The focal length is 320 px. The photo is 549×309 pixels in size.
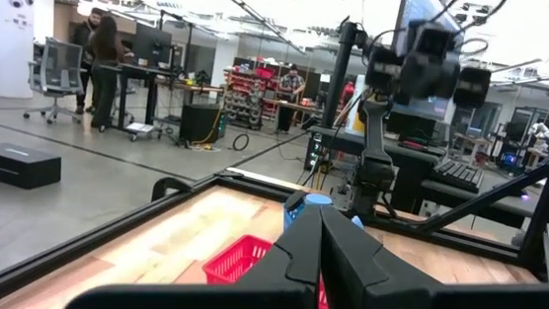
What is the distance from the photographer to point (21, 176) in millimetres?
2165

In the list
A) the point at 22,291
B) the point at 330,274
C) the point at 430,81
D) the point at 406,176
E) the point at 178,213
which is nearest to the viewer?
the point at 330,274

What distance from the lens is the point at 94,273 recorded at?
416 millimetres

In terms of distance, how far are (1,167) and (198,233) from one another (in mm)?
2346

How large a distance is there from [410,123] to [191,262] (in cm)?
103.3

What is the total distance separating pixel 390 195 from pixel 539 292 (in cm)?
105.1

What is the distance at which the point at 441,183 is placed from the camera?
3.231 ft

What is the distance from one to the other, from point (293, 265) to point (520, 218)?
907 millimetres

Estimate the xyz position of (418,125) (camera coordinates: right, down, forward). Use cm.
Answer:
(56.0, -11.1, 122.0)

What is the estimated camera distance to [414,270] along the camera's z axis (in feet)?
0.204

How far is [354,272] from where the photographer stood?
6.4 cm

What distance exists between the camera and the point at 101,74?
361.4cm

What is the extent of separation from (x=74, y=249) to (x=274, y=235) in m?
0.316

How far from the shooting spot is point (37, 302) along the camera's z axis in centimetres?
35.6

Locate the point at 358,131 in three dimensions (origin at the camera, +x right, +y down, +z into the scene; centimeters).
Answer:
(30.0, -8.0, 112.6)

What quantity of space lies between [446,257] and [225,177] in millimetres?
531

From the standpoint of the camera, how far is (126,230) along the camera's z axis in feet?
1.689

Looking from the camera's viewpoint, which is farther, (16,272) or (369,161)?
(369,161)

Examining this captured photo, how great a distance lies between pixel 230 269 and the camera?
1.401 feet

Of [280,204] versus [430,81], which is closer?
[430,81]

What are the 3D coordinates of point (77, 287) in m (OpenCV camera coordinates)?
(-0.237, 0.161, 0.389)

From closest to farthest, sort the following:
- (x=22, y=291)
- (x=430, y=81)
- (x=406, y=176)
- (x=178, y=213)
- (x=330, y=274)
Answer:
(x=330, y=274)
(x=22, y=291)
(x=430, y=81)
(x=178, y=213)
(x=406, y=176)

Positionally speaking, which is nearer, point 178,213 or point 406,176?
point 178,213
